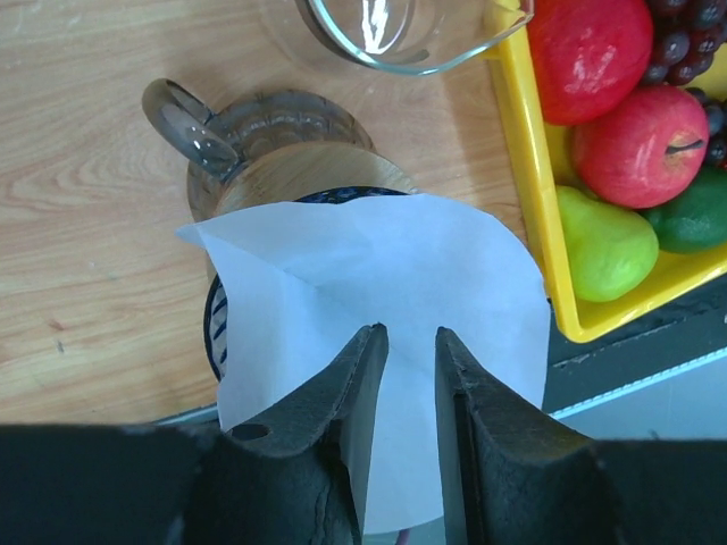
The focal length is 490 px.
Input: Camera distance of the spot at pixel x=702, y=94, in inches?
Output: 12.5 in
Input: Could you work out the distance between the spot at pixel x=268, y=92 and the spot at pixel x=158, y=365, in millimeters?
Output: 189 mm
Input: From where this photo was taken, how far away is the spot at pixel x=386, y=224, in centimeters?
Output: 13.0 cm
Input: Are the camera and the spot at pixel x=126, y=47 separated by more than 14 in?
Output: no
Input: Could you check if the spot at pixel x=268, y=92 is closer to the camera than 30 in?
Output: yes
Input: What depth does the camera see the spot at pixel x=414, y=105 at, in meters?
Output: 0.301 m
